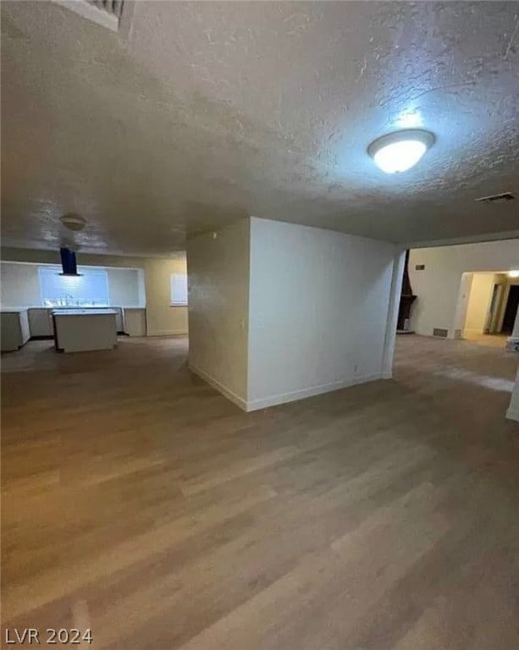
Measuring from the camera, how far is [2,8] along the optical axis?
831 mm

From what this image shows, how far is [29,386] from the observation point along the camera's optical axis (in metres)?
4.20

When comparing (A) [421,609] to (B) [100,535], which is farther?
(B) [100,535]

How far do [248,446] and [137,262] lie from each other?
674cm

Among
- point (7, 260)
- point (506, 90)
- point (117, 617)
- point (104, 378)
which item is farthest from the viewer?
point (7, 260)

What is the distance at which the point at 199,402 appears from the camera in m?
3.80

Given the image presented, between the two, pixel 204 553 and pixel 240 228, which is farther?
pixel 240 228

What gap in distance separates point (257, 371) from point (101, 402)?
6.89ft

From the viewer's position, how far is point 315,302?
3.92 meters

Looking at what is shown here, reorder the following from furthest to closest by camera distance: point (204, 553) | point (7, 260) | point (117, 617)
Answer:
point (7, 260), point (204, 553), point (117, 617)

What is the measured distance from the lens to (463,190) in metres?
2.21

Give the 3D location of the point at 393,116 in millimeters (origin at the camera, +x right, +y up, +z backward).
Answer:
(615, 960, -1315)

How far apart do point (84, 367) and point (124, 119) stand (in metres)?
4.92

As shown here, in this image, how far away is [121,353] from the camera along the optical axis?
20.8ft

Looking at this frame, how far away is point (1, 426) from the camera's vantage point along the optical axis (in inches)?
120

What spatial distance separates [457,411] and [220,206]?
3.85 metres

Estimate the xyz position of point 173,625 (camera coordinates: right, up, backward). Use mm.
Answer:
(-390, -1374, -1306)

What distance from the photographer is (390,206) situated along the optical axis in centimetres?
268

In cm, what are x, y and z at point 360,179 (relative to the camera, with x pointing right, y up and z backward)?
(72, 105, -205)

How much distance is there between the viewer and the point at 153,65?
1.04 m

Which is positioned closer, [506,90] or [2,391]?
[506,90]

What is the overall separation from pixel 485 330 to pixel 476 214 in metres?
9.80

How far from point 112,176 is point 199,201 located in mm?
772
